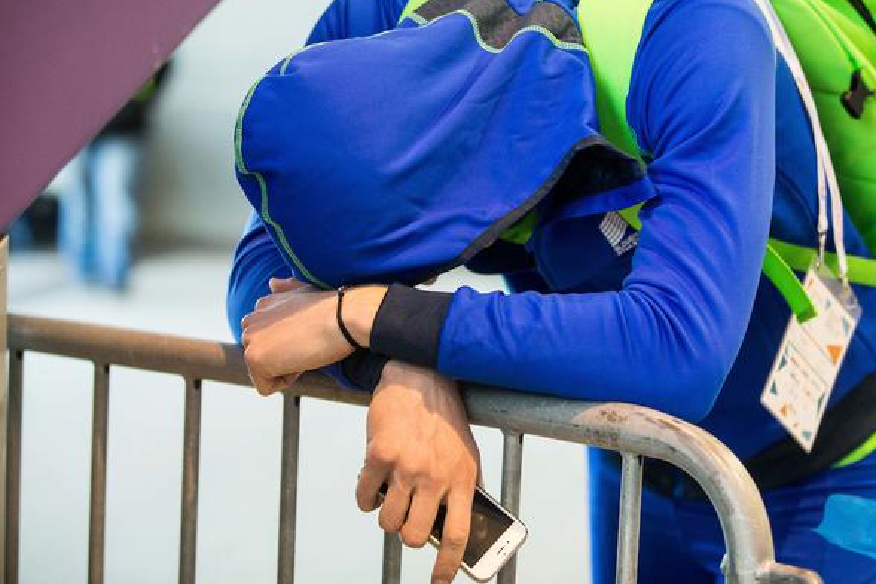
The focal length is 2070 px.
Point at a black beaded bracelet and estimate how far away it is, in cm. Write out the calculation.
Position in the image: (341, 321)
Endpoints: (338, 287), (356, 349)
Apparent span = sqrt((356 - 338)^2 + (349 - 287)^2) = 65 px
Physical span ≈ 5.7 cm
Depth = focal length * physical span / apparent span = 2070 * 5.7 / 65 = 181.5 cm
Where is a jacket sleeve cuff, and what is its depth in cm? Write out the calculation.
Position in the image: (411, 324)
Endpoints: (393, 355), (429, 292)
Apparent span = sqrt((429 - 393)^2 + (355 - 292)^2) = 73 px
Physical span ≈ 6.3 cm
Depth = focal length * physical span / apparent span = 2070 * 6.3 / 73 = 178.6 cm
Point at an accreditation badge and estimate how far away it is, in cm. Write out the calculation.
Position in the image: (811, 357)
Endpoints: (790, 434), (835, 275)
Apparent span = sqrt((835 - 790)^2 + (434 - 275)^2) = 165 px
Physical span ≈ 16.4 cm
Depth = focal length * physical span / apparent span = 2070 * 16.4 / 165 = 205.7 cm
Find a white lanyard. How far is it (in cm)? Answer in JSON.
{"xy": [790, 55], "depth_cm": 201.7}
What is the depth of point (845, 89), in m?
2.070
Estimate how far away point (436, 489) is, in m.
1.771
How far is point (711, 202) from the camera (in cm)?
178.8
